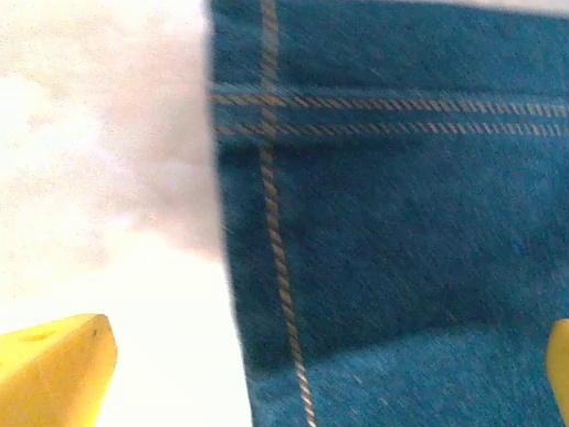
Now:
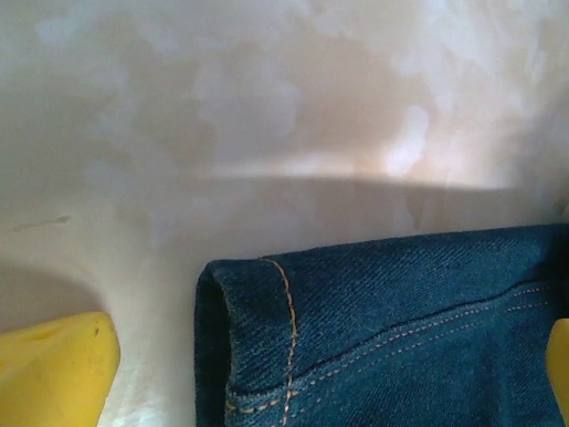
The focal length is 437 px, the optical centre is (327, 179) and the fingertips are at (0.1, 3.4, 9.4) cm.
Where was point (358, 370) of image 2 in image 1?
[368, 119]
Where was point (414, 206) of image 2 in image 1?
out of view
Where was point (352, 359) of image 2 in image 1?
[354, 99]
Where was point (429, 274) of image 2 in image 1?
[453, 35]
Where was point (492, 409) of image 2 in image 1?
out of view
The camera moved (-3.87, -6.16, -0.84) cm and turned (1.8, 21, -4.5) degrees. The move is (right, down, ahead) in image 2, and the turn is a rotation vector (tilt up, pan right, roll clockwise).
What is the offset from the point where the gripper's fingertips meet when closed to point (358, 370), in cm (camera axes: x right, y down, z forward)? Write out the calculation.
In image 1: (368, 119)
Lens distortion: small
Without the rotation = (368, 119) rotated by (-1.8, -21, 4.5) degrees = (209, 128)
Disparity in y = 128 - 370 = -242 px
Pixels from centre = 128 - 179 = -51 px
Depth = (focal length × move down - pixels from centre × move ahead) / disparity = (437 × (-6.16) - (-51) × (-0.84)) / (-242) = (-2691.92 - 42.84) / (-242) = -2734.76 / (-242) = 11.3 cm
Right of the camera = (x - centre x) × depth / focal length = (358 - 327) × 11.3 / 437 = 0.8 cm
Down from the camera = (y - centre y) × depth / focal length = (370 - 179) × 11.3 / 437 = 4.9 cm
Offset = (right, down, depth) - fingertips = (0.8, 4.9, 11.3) - (0.1, 3.4, 9.4) = (0.7, 1.5, 1.9) cm
Would closing now pinch that exact spot? no
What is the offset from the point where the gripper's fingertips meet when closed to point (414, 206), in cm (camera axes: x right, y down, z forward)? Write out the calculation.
In image 1: out of view, so can't triangulate
Estimated depth ≈ 14.7 cm
Right of the camera = (x - centre x) × depth / focal length = (414 - 327) × 14.7 / 437 = 2.9 cm
Down from the camera = (y - centre y) × depth / focal length = (206 - 179) × 14.7 / 437 = 0.9 cm
Offset = (right, down, depth) - fingertips = (2.9, 0.9, 14.7) - (0.1, 3.4, 9.4) = (2.8, -2.5, 5.3) cm
Would closing now pinch that exact spot? no
